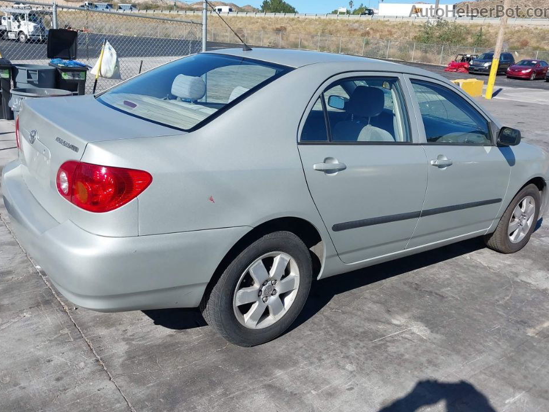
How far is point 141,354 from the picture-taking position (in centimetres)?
309

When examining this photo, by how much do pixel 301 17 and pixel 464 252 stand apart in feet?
260

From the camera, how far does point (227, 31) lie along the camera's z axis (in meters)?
47.7

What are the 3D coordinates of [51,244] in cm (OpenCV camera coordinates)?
(-110, 19, 267)

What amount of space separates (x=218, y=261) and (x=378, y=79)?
177 centimetres

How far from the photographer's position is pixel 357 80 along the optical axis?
3.58 m

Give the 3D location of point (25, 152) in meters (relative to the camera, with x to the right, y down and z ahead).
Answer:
(-1.50, -0.32, 3.26)

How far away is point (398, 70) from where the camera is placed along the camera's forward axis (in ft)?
12.4

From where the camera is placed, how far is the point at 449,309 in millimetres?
3910

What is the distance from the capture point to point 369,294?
405cm

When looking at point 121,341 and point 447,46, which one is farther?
point 447,46

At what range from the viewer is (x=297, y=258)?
3196 millimetres

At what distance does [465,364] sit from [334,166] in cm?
144

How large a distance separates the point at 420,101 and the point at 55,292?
2900mm

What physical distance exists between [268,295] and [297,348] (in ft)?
1.31

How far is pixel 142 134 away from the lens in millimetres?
2734

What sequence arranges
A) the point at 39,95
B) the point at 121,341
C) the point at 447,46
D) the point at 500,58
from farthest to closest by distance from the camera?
1. the point at 447,46
2. the point at 500,58
3. the point at 39,95
4. the point at 121,341

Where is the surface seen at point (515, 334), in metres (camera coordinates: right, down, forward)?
(1.64, 0.87, 3.64)

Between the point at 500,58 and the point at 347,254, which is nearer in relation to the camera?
the point at 347,254

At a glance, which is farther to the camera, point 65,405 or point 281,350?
point 281,350

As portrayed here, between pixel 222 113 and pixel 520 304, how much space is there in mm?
2761

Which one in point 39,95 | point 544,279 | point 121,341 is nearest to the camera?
point 121,341

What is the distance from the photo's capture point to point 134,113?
3.17m
